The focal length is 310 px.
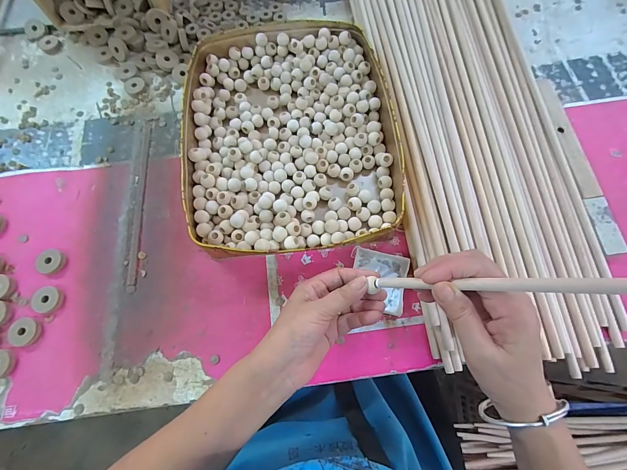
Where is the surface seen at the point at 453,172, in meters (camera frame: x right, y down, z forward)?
(0.190, -0.085, 0.415)

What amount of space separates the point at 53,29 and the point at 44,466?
1.197 m

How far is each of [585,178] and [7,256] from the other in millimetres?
816

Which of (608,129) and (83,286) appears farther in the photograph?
(608,129)

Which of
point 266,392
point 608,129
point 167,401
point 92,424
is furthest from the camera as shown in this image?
point 92,424

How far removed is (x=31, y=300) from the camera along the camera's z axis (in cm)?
40.4

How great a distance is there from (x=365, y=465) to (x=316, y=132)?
41.4cm

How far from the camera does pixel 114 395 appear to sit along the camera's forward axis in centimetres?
37.6

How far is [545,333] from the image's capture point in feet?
1.166

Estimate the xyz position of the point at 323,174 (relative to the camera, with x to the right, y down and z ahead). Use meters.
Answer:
(0.015, -0.087, 0.440)

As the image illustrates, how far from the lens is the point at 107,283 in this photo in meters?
0.417

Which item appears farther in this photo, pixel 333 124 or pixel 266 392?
pixel 333 124

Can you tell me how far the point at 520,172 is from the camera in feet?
1.416

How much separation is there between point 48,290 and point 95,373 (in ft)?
0.430

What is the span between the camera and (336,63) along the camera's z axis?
48.8cm

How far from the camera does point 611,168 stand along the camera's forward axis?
448 millimetres

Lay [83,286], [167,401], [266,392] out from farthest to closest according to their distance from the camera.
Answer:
[83,286]
[167,401]
[266,392]

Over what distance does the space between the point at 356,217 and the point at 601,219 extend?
1.070 feet

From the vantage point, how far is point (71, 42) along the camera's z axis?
0.545 metres

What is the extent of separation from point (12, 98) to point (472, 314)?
29.38 inches

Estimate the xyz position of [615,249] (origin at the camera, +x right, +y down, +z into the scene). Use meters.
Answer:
(0.392, 0.018, 0.396)

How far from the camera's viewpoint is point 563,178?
0.430m

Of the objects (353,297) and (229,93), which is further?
(229,93)
